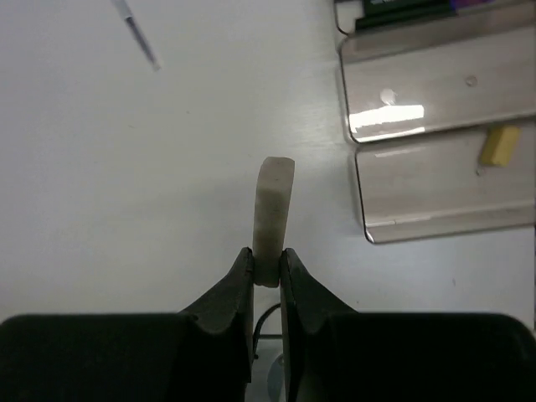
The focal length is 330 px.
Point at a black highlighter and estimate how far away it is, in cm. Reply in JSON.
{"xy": [402, 12], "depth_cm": 26.9}
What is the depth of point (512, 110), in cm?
28.1
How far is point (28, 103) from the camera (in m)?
0.354
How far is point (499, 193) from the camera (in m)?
0.293
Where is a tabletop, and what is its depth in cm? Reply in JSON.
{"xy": [126, 209], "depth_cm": 35.4}
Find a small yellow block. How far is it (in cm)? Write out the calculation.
Location: (499, 144)
Edge pixels: (492, 167), (506, 124)
Size in pixels = sqrt((506 - 492)^2 + (167 - 124)^2) = 45 px
Actual size: about 3.5 cm
Distance = focal length * actual size / size in pixels = 330 * 3.5 / 45 = 25.7 cm
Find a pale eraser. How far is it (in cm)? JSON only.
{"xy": [274, 209], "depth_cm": 11.5}
